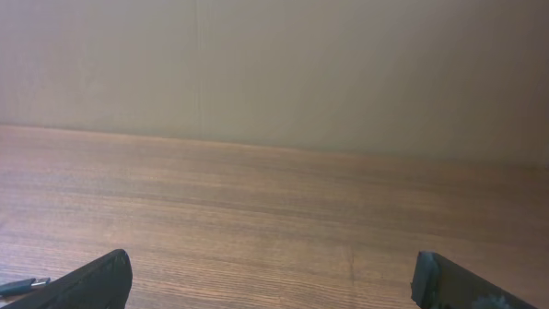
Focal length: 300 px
- How much distance separates the camera from pixel (391,235)? Give it in centimeters. Digits only.
= 39.4
- From the camera, how far is pixel (19,8)? Give it in centimeters. Digits only.
= 58.5
- Looking at this photo, what's the depth of pixel (55,304)? Give it in centimeters. Digits only.
= 6.2
- What distance is there between pixel (19,8) and pixel (55,304)? Give it in centimeters. Digits only.
= 75.9
- Measure pixel (163,214) to pixel (459,307), straight line. Give it in centimeters. Digits only.
= 39.9
- Please tell me the depth of pixel (163,214) as seen from the camera. Give it in centimeters. Digits only.
= 41.5
- Could you work out the distance between pixel (487,238) and pixel (391,235)? Give it in centimeters. Digits only.
= 13.3
- Say the depth of pixel (487,238). Give it in centimeters. Digits only.
= 39.7
